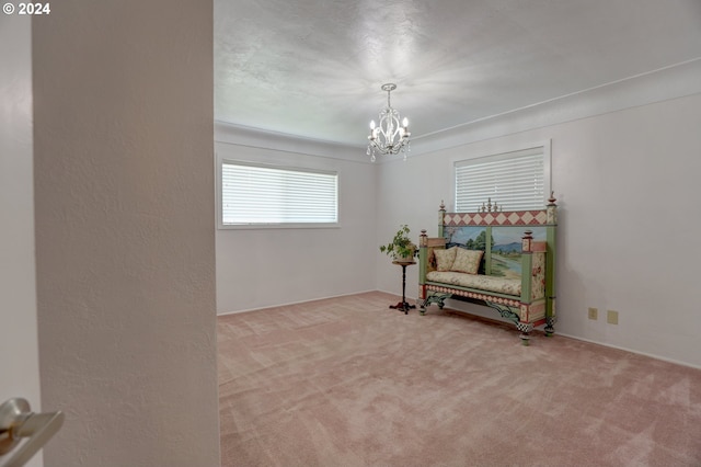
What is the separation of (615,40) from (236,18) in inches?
104

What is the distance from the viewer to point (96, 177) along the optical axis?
75 cm

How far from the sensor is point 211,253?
36.4 inches

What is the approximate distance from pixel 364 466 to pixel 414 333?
6.73 ft

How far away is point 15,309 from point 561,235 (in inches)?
166

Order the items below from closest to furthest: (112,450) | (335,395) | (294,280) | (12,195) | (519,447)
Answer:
1. (12,195)
2. (112,450)
3. (519,447)
4. (335,395)
5. (294,280)

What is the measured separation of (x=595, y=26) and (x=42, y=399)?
3246mm

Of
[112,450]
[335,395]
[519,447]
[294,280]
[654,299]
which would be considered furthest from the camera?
[294,280]

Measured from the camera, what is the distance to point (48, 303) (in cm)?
70

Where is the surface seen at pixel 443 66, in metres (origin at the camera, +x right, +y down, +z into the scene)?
(0.78, -1.40, 2.66)

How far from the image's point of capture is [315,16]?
79.7 inches

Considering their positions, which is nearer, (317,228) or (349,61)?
(349,61)

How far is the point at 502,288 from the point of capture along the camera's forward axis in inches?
137

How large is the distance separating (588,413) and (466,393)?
0.74 m

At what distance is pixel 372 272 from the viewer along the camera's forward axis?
19.4ft

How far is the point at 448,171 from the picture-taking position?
466cm

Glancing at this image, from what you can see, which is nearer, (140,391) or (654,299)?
(140,391)

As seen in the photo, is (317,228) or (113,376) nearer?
(113,376)

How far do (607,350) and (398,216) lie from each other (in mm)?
3260

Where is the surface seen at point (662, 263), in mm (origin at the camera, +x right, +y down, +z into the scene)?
(2869, 277, 2916)

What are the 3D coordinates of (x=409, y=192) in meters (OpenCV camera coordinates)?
(0.98, -0.68, 5.28)

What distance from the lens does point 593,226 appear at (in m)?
3.33

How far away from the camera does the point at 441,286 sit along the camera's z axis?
4.11m
